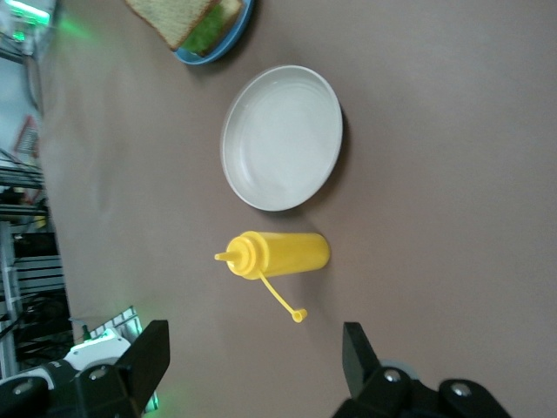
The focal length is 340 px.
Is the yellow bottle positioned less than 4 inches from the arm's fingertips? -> No.
